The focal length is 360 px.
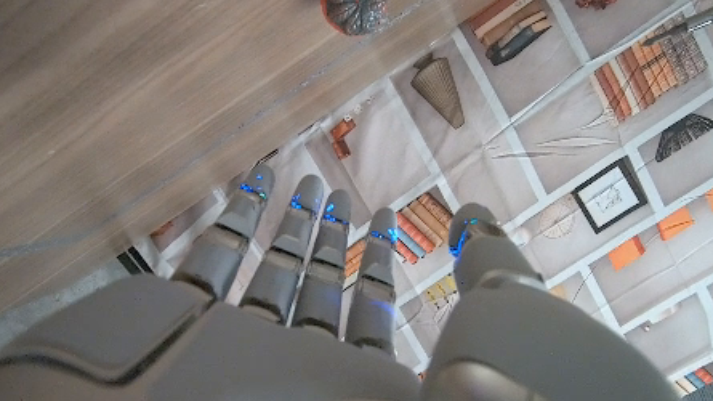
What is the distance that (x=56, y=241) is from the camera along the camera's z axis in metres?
0.36

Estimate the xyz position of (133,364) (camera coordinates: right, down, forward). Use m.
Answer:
(-0.036, 0.025, 0.053)

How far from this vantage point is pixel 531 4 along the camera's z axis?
708mm

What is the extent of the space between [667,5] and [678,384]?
688 millimetres

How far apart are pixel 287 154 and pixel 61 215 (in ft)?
1.36

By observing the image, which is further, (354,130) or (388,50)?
(354,130)

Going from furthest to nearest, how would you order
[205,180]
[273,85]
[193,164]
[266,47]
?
1. [205,180]
2. [193,164]
3. [273,85]
4. [266,47]

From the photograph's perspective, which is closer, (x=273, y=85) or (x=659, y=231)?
(x=273, y=85)

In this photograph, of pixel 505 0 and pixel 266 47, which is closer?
pixel 266 47

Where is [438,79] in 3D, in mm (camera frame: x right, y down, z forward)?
(148, -202, 700)

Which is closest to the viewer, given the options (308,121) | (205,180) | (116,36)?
(116,36)

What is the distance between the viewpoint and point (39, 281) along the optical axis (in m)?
0.46

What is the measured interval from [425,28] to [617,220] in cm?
51.8

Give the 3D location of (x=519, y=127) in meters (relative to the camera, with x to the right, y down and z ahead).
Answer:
(0.303, -0.121, 0.711)

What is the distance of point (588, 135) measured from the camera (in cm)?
71.9

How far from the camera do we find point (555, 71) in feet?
2.33

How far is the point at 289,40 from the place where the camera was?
298 mm

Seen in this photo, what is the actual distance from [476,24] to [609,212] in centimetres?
41.8

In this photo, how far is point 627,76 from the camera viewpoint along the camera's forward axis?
718mm

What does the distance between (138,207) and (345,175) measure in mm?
366

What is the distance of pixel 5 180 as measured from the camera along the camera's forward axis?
0.21 metres

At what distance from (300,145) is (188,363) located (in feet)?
2.13

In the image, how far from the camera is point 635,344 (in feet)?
2.46
